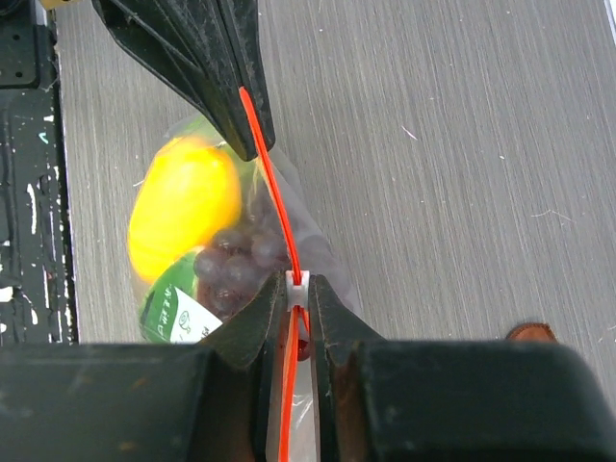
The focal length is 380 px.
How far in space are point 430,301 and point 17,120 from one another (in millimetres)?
469

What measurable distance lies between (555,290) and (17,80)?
0.63m

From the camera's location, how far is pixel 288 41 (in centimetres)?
43.4

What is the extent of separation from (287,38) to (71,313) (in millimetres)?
372

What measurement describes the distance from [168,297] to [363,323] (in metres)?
0.16

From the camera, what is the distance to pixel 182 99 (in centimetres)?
40.4

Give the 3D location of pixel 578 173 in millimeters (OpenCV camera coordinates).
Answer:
(351, -78, 475)

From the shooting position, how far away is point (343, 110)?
433 millimetres

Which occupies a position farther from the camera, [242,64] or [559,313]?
[559,313]

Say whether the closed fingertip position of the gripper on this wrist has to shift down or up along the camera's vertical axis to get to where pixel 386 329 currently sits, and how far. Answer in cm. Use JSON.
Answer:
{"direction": "down", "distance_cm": 8.4}

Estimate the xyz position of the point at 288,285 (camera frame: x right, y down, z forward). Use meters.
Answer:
(-0.005, 0.018, 0.139)

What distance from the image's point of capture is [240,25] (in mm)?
130

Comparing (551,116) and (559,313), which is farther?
(551,116)

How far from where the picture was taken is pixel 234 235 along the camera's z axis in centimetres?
22.9

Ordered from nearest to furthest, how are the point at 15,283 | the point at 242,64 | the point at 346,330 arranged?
the point at 346,330
the point at 242,64
the point at 15,283

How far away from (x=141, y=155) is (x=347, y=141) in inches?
8.80

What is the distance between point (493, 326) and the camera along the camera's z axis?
42.8 centimetres

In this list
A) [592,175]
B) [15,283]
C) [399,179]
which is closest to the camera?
[15,283]

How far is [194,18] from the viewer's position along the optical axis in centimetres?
12.1

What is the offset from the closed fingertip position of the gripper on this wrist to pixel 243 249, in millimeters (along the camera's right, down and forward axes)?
(-32, -10, 68)

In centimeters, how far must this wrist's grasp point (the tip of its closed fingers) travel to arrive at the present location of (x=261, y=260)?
6.3

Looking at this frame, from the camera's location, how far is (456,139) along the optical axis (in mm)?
453

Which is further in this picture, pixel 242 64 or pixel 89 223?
pixel 89 223

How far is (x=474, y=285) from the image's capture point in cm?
43.1

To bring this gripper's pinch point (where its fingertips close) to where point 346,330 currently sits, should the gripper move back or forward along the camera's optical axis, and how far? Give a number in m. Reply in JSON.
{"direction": "back", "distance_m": 0.062}

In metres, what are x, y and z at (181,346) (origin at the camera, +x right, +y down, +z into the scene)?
(-0.011, 0.010, 0.034)

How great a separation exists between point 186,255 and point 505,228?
0.38m
